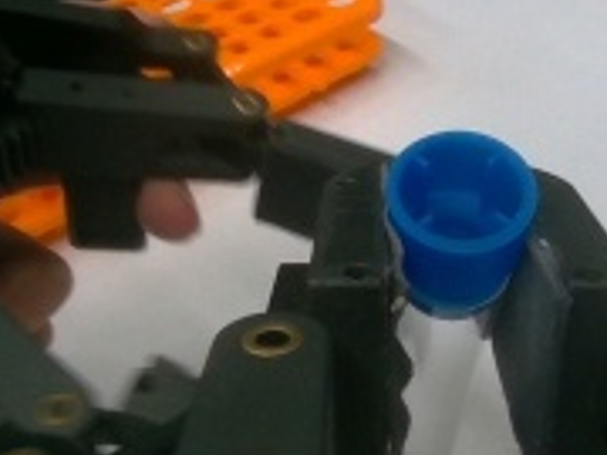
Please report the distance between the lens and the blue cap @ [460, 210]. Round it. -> about 7 centimetres
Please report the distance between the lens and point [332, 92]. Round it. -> about 42 centimetres
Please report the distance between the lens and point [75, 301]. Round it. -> about 33 centimetres
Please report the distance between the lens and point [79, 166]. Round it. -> about 16 centimetres
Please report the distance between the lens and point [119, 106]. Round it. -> about 15 centimetres
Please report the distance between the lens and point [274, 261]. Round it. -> about 33 centimetres
